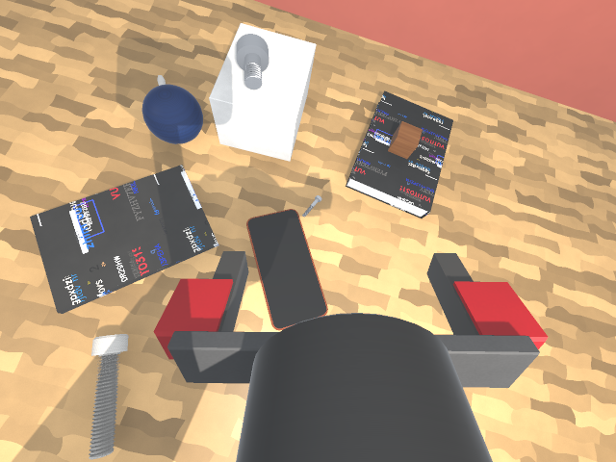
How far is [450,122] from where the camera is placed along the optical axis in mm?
457

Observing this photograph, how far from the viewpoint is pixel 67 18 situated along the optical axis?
45.0 cm

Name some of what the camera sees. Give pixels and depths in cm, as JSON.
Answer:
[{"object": "phone", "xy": [286, 269], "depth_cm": 35.8}, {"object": "box", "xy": [268, 105], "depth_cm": 33.8}, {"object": "cube", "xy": [405, 140], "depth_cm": 39.2}, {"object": "book", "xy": [120, 237], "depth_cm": 34.1}, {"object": "ball", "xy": [172, 114], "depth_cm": 34.4}, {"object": "bolt", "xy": [312, 205], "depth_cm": 39.3}]

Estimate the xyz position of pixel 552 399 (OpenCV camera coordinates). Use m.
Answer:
(0.312, 0.215, 0.359)

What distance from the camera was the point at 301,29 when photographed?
51.6cm

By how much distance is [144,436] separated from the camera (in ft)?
0.947

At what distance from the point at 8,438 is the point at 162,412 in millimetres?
140

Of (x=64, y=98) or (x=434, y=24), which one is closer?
(x=64, y=98)

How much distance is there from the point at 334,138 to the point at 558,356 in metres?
0.438

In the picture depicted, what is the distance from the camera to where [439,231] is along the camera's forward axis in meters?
0.417

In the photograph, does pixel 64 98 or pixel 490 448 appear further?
pixel 64 98

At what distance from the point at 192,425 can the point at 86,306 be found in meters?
0.178

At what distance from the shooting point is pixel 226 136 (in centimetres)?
39.2

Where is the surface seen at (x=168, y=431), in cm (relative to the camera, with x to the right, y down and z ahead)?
(-14.5, 20.9, 29.3)

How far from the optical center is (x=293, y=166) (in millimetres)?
418

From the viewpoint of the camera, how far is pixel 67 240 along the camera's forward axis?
1.089ft

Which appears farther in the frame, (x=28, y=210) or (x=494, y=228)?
(x=494, y=228)

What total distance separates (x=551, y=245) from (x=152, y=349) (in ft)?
1.887
